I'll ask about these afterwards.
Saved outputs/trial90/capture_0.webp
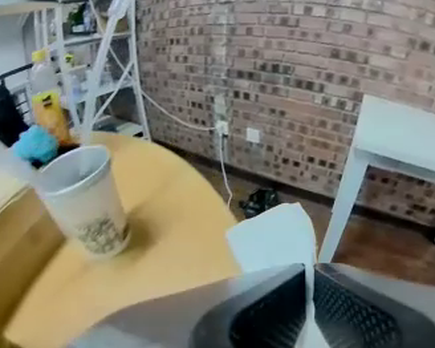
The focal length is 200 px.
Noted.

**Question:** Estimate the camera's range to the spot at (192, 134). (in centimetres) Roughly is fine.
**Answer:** 169 cm

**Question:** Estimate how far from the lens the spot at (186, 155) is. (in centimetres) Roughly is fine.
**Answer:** 187 cm

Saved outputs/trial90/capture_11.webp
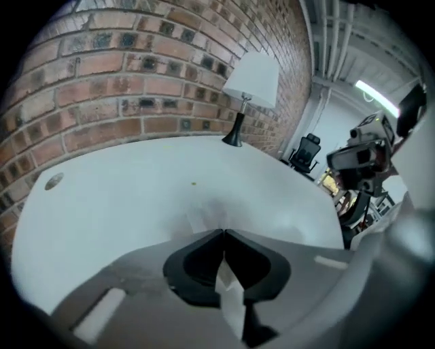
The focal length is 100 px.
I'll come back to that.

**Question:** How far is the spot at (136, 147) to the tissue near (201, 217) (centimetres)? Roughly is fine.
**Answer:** 27 cm

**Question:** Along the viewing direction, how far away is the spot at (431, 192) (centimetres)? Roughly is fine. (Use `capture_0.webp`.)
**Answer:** 69 cm

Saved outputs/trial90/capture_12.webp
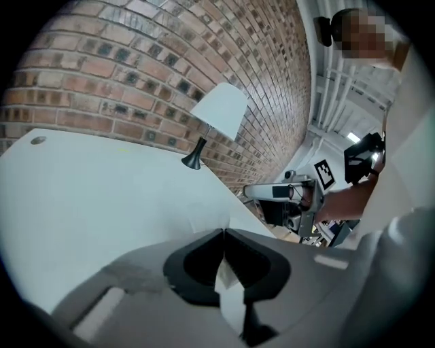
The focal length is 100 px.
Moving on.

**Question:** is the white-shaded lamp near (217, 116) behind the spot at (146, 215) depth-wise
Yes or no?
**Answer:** yes

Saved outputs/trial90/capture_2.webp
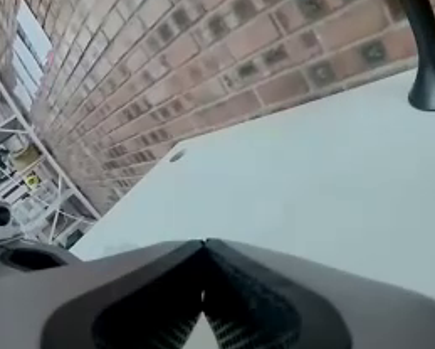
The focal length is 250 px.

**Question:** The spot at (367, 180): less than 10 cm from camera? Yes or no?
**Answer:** no

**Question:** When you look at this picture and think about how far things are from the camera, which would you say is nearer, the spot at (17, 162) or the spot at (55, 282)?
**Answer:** the spot at (55, 282)

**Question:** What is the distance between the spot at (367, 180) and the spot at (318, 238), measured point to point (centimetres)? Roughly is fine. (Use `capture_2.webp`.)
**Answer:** 8 cm

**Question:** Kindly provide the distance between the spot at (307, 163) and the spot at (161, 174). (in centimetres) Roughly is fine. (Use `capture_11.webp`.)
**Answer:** 284 cm

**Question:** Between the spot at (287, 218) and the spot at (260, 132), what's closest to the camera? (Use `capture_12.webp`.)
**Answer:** the spot at (287, 218)

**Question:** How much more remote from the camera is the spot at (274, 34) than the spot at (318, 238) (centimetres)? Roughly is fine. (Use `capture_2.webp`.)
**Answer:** 18 cm

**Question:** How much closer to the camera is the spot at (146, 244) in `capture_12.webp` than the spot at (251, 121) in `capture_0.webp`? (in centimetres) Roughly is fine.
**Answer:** 113 cm

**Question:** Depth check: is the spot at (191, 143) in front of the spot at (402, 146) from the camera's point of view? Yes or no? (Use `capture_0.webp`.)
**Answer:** no

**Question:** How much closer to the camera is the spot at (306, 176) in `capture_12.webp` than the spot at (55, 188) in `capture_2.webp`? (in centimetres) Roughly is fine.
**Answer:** 204 cm

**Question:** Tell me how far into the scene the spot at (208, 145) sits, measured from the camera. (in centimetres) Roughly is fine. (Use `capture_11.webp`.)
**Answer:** 35 cm

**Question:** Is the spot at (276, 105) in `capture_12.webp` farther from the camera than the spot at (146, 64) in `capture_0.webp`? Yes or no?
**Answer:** no

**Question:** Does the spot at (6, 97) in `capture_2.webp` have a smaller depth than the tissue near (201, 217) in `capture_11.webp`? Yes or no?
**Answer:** no

